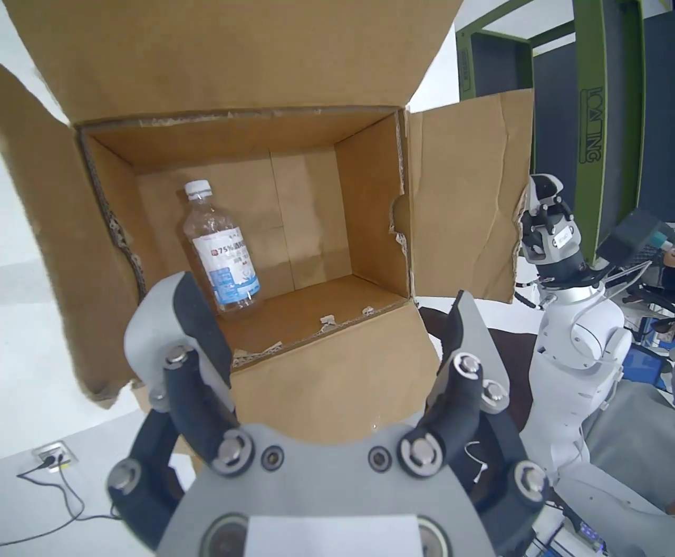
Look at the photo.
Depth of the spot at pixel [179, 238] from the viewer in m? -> ~0.347 m
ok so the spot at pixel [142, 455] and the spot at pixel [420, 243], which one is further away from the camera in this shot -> the spot at pixel [420, 243]
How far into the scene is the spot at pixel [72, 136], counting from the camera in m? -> ~0.161 m
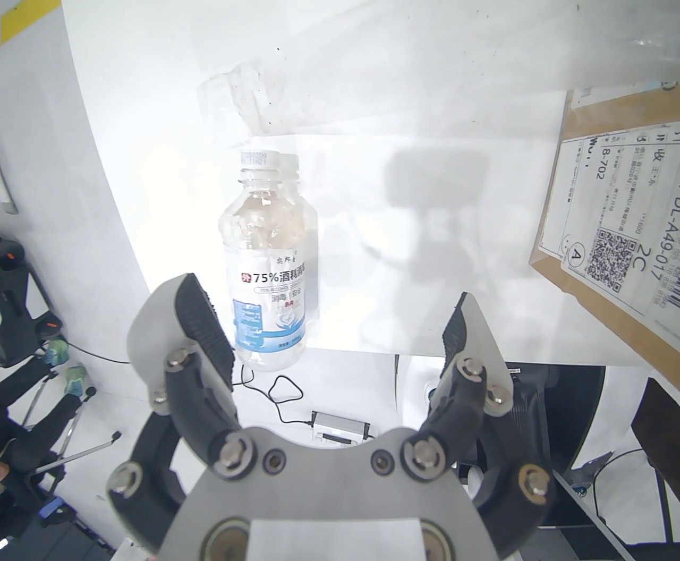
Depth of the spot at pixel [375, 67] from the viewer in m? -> ~0.166 m
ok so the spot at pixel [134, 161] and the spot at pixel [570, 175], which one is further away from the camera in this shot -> the spot at pixel [134, 161]
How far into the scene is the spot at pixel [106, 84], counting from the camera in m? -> ~0.202 m
